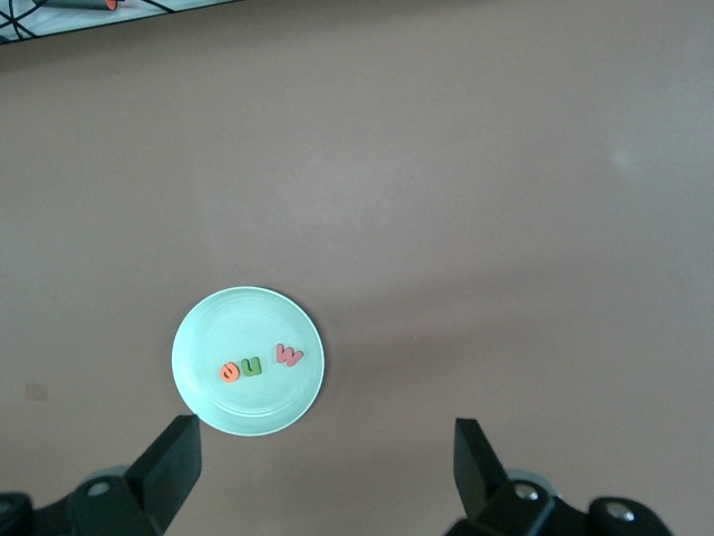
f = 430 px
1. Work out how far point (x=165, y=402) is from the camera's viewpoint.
590 millimetres
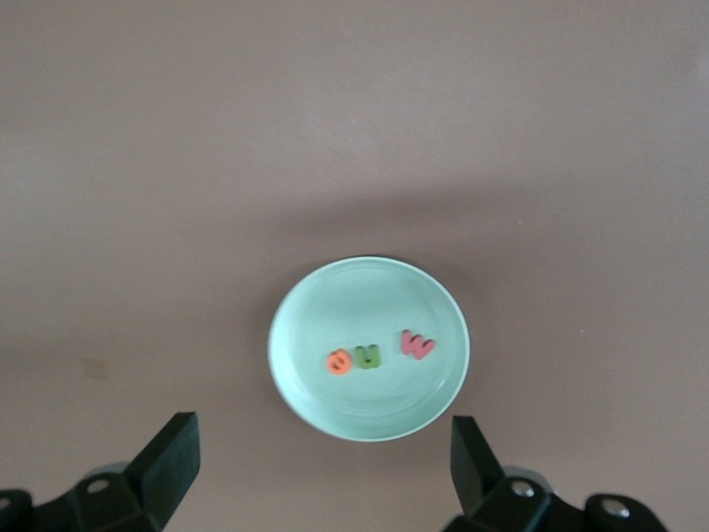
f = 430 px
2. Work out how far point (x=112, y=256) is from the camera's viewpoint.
444 millimetres
